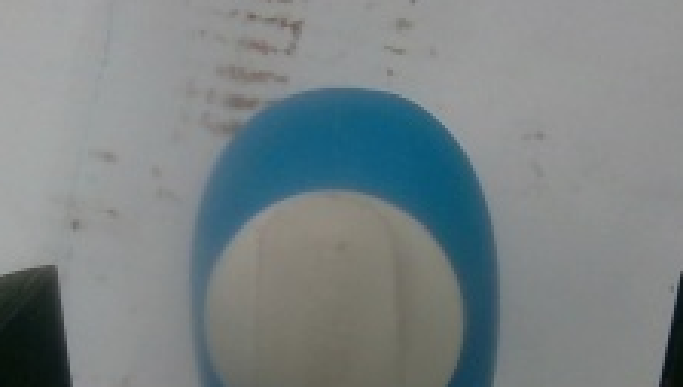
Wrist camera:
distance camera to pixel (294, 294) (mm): 75
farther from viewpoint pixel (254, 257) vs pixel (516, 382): pixel (516, 382)
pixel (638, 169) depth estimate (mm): 269
